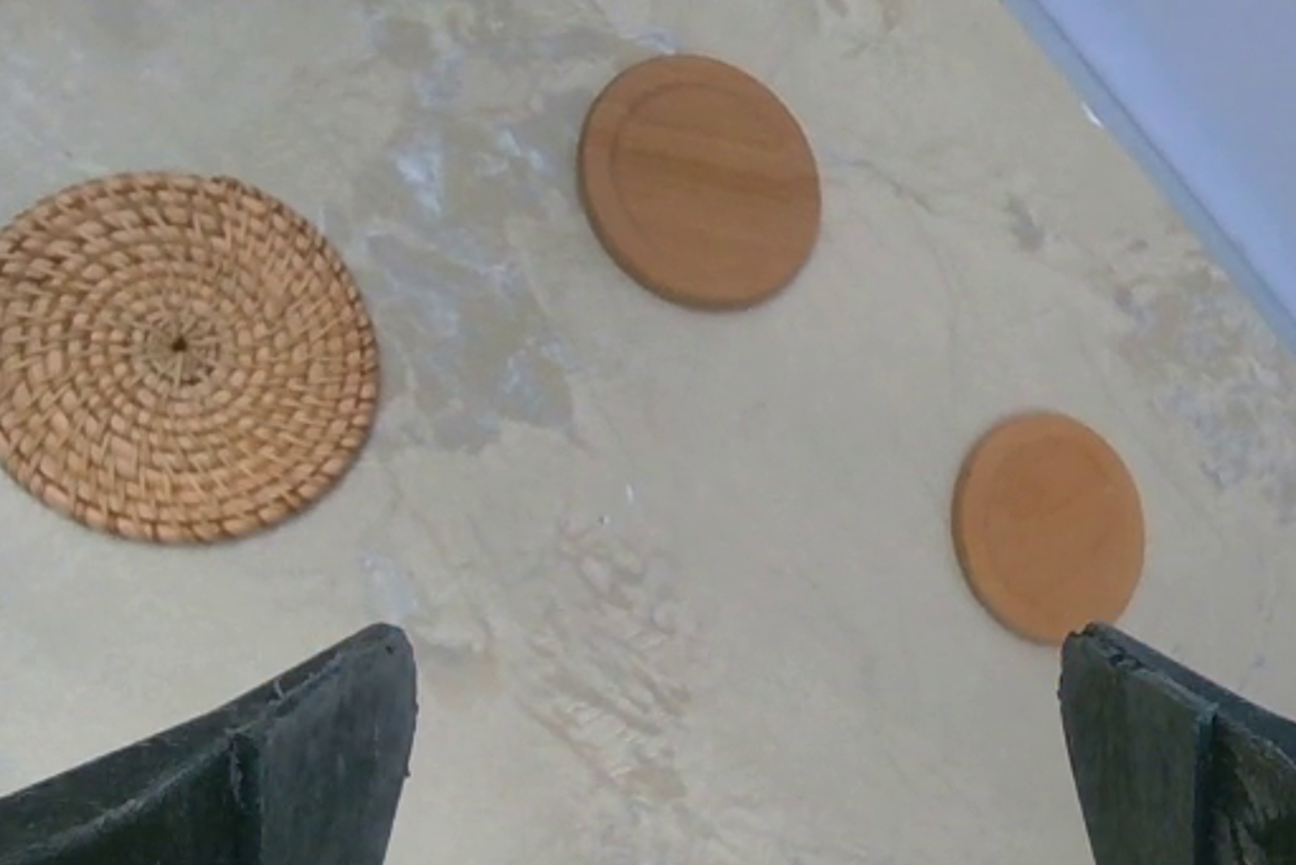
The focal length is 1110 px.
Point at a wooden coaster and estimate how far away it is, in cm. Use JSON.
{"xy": [693, 148], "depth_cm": 38.3}
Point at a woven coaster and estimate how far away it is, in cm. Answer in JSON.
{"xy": [163, 318], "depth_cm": 31.0}
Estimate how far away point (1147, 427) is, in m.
0.464
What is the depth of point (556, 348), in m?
0.361
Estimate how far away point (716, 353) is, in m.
0.385
